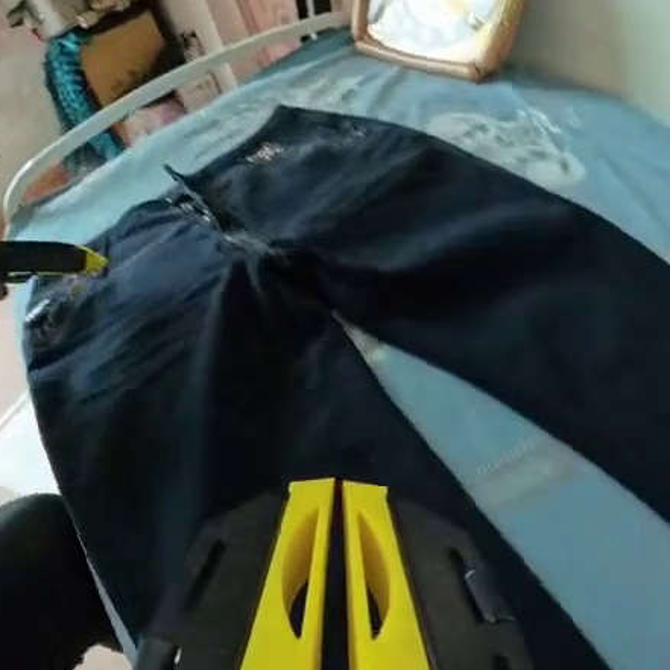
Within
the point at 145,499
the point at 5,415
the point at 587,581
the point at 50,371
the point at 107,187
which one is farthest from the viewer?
the point at 5,415

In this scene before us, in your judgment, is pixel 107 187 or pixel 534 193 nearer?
pixel 534 193

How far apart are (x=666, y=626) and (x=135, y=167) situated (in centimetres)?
86.4

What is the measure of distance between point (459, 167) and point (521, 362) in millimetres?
267

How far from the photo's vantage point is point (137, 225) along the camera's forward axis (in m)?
0.527

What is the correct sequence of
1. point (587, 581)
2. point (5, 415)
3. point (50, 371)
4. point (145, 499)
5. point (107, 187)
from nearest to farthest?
1. point (587, 581)
2. point (145, 499)
3. point (50, 371)
4. point (107, 187)
5. point (5, 415)

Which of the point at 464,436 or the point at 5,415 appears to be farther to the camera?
the point at 5,415

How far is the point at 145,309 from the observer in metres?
0.404

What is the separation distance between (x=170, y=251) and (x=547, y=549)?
451 mm

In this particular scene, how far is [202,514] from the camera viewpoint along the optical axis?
0.818 ft

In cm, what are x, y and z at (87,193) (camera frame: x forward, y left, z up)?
(67.2, 40.6, 27.0)

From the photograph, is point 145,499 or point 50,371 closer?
point 145,499

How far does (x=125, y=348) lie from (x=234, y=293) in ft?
0.386

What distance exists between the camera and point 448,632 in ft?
0.201

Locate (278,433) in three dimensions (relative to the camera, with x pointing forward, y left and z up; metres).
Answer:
(0.287, 0.039, -0.066)

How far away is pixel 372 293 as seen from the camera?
1.162ft

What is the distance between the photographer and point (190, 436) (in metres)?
0.288

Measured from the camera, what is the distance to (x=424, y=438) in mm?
274

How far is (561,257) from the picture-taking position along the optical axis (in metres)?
0.362

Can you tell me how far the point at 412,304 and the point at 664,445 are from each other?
0.703ft

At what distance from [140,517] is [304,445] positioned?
0.415 ft

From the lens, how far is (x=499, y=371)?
29.6cm

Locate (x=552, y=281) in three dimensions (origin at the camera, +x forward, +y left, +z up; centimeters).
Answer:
(34.4, -17.9, 5.5)
